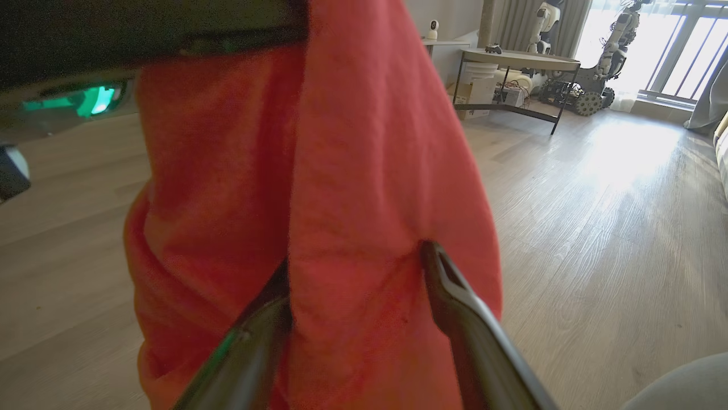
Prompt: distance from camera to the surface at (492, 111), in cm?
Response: 246.6 cm

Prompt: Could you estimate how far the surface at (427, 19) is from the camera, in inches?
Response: 90.5 in

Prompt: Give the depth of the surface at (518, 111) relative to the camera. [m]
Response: 2.081 m

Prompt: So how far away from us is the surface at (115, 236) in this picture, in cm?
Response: 87.4 cm

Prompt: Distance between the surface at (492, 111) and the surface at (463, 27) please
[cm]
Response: 85.9 cm

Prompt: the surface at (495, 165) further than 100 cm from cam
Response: yep

